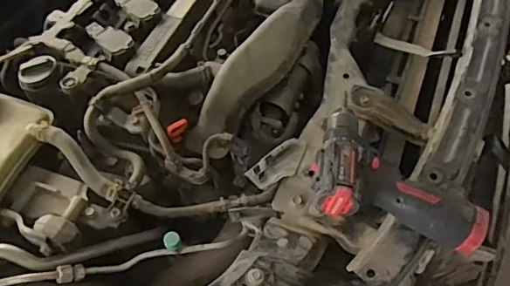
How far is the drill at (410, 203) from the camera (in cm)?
59.4
